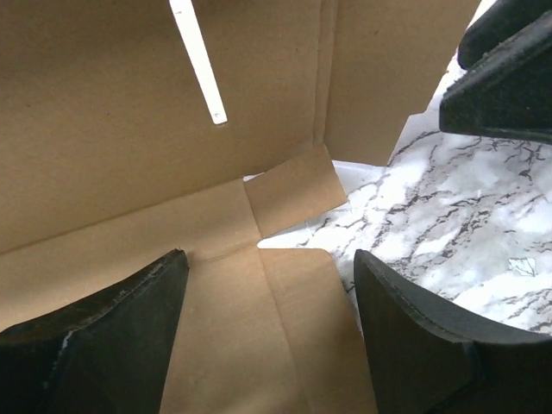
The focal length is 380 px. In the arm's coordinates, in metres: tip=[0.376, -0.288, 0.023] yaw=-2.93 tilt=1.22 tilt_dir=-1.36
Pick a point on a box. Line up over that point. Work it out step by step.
Box: pixel (84, 168)
Where the gripper would land: (269, 261)
Offset right in the picture ~ -0.059 m
Offset up in the picture ~ 0.021 m
Picture right, in the arm's axes = (cos(yaw), sin(yaw)) = (cos(-2.93), sin(-2.93)) = (-0.978, -0.210)
Picture up, in the arm's axes = (-sin(yaw), cos(yaw)) = (0.210, -0.978)
Move = offset right * picture right + offset up * picture up = -0.059 * (-0.978, -0.210) + 0.021 * (0.210, -0.978) = (0.062, -0.008) m
New position = tip + move = (0.376, -0.288) + (0.062, -0.008) = (0.438, -0.296) m
Distance to move = sqrt(0.062**2 + (-0.008)**2) = 0.063 m
Lined up already (within 0.02 m)? 0.063 >= 0.02, so no
